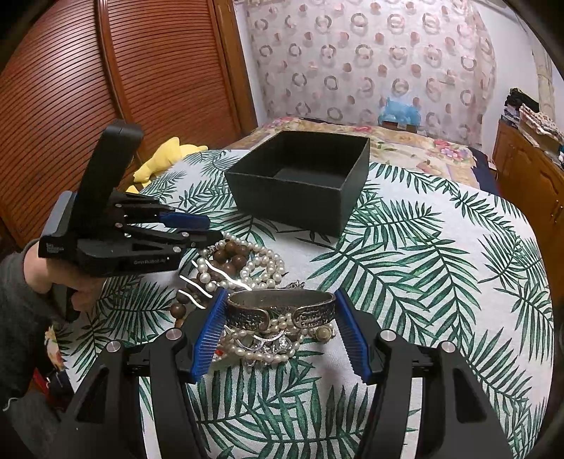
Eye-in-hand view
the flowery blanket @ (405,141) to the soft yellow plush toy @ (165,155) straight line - 117.9 cm
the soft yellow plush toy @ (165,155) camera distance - 62.3 cm
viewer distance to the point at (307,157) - 28.8 cm
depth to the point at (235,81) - 111.6 cm
